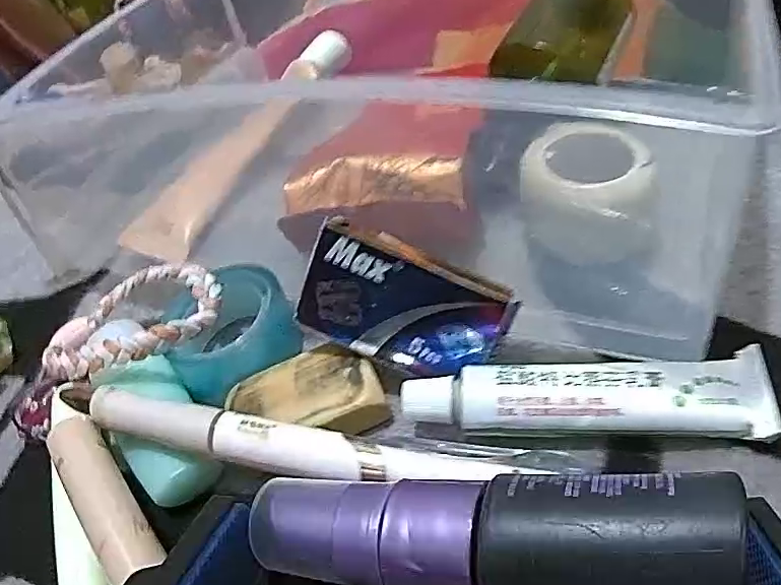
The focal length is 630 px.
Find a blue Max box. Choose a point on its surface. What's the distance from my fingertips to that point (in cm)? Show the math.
Where the fingertips would meet: pixel (487, 512), depth ≈ 12.9 cm
Blue Max box: pixel (419, 314), depth ≈ 14.4 cm
Ahead = object depth - fingertip depth = 14.4 - 12.9 = 1.5 cm
Right of the fingertips ≈ -1.5 cm
Down from the fingertips ≈ -4.2 cm
Distance = √(ahead² + right² + down²) = √(1.5² + (-1.5)² + (-4.2)²) = 4.7 cm
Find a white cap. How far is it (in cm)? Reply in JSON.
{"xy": [431, 396], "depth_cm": 13.6}
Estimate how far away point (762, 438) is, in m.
0.13
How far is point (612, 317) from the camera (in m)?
0.14
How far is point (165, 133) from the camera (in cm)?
13.9
